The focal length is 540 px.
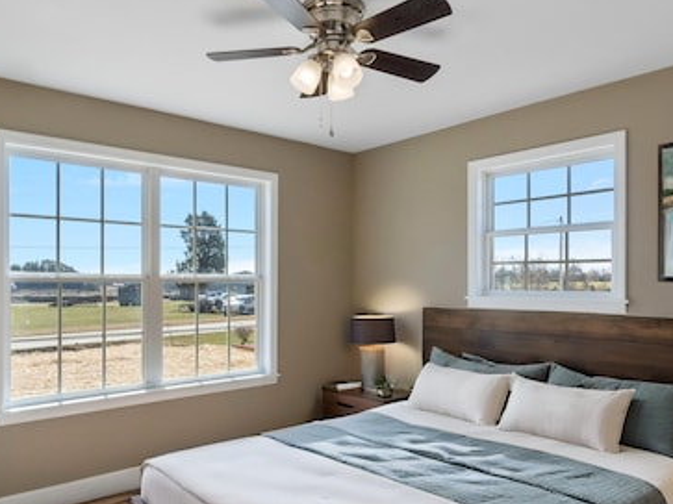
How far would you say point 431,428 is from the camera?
3.19 m

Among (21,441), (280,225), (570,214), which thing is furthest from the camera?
(280,225)

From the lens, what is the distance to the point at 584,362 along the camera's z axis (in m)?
3.54

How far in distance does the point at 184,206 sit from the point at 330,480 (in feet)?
8.26

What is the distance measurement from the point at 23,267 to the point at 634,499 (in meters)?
3.50

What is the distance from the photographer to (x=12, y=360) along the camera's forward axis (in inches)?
128

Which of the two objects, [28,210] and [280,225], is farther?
[280,225]

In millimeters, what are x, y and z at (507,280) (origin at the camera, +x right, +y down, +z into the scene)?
(1267, 229, 4158)

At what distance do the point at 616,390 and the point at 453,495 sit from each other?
1441 mm

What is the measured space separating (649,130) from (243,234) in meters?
2.89

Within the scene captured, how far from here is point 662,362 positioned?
3.24 meters

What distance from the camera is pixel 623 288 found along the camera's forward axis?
137 inches

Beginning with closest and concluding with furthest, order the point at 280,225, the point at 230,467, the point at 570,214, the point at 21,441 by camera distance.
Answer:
the point at 230,467, the point at 21,441, the point at 570,214, the point at 280,225

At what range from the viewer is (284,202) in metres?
4.65

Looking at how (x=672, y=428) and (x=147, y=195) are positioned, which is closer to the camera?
(x=672, y=428)

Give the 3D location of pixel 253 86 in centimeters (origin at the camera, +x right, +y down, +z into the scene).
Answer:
(-53, -103, 346)

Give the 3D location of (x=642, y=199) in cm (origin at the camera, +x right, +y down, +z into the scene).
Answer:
(184, -30, 344)

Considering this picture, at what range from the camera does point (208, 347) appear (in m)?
4.20

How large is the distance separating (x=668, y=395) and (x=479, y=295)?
1.48m

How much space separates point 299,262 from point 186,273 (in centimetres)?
105

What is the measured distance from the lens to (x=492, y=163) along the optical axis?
4.18m

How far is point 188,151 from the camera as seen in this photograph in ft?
13.3
